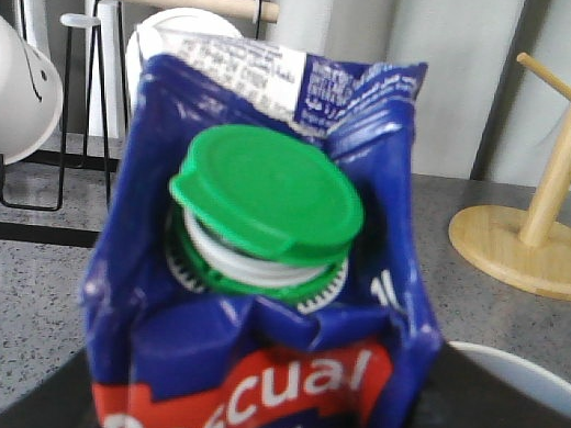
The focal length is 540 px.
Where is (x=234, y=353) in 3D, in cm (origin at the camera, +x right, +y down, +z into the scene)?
(-0.7, 2.0, 7.8)

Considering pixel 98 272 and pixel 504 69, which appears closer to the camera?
pixel 98 272

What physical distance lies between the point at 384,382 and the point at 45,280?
32.1 centimetres

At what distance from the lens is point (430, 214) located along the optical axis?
0.53 metres

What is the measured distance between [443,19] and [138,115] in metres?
0.49

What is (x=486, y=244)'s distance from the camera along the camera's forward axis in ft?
1.52

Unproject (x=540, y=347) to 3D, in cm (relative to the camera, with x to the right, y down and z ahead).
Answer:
(17.2, 9.0, 37.9)

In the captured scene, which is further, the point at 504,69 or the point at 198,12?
the point at 504,69

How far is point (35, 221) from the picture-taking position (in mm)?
405

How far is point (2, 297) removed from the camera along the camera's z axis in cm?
33.6

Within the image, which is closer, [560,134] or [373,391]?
[373,391]

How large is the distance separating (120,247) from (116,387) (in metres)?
0.02

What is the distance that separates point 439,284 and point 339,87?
33.9 cm

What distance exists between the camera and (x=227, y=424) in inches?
3.25

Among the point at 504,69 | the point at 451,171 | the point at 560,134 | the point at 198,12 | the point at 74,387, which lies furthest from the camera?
the point at 451,171

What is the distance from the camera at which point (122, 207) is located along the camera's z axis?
8.4cm

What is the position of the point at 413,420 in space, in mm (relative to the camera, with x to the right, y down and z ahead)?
(17, 28, 75)

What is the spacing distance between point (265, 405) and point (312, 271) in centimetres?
2.2

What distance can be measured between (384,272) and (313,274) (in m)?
0.01

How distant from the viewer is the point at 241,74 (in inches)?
4.53

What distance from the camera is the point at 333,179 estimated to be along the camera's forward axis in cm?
9.5

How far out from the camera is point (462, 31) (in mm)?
516

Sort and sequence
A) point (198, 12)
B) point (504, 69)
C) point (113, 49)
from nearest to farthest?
point (198, 12)
point (113, 49)
point (504, 69)
